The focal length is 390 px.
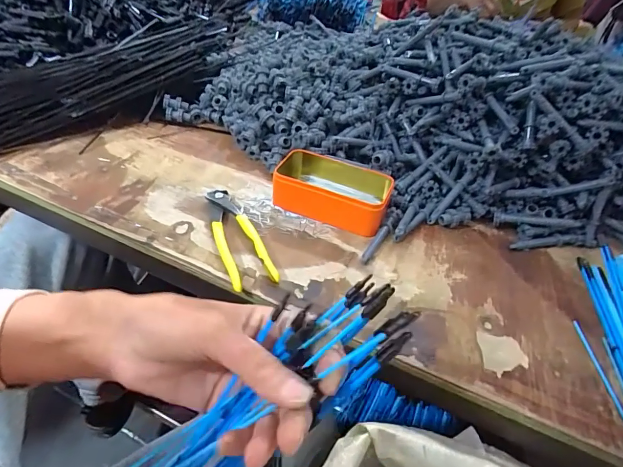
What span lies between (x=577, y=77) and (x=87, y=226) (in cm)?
61.2

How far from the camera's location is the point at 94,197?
489 mm

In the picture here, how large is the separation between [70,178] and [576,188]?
639 mm

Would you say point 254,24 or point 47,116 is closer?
point 47,116

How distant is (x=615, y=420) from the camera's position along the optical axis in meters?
0.334

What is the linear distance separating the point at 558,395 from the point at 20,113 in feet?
2.402

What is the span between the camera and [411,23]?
0.653 metres

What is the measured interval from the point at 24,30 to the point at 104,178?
0.468 metres

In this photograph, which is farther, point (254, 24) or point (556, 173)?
point (254, 24)

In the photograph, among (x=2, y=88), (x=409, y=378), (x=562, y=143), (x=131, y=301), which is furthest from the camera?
(x=2, y=88)

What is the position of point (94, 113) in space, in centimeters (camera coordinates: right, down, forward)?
(-32.1, -17.8, 58.1)

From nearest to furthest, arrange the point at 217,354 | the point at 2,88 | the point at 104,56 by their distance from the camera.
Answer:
the point at 217,354 < the point at 2,88 < the point at 104,56

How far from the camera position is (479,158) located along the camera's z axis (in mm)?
484

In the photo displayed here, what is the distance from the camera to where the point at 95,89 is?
0.592m

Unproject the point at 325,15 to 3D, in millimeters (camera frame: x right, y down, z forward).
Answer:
(40, -611, 1098)

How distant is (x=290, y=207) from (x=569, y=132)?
1.121 feet

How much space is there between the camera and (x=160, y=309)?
0.733ft

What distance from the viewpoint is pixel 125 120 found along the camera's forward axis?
0.612 metres

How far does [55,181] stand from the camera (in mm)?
504

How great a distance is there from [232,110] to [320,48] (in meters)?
0.214

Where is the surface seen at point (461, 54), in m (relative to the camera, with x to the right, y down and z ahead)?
(0.214, -0.254, 0.558)

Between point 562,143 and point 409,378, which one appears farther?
point 562,143

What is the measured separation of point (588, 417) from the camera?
1.093 feet
